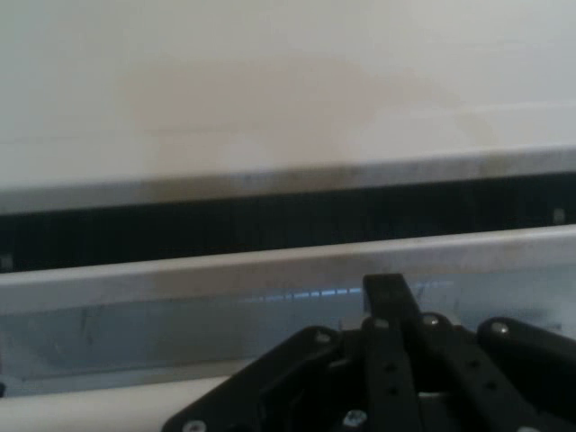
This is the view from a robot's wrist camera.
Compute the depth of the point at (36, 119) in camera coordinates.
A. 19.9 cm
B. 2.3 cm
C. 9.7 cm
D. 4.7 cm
A

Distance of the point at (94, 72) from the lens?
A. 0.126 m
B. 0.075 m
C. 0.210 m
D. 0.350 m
C

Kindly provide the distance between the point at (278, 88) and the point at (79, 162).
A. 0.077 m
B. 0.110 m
A

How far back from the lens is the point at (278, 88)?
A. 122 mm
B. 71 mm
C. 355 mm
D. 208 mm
D

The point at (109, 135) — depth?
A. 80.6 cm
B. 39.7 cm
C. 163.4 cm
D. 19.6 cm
D

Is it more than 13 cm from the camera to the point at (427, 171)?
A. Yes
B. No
A

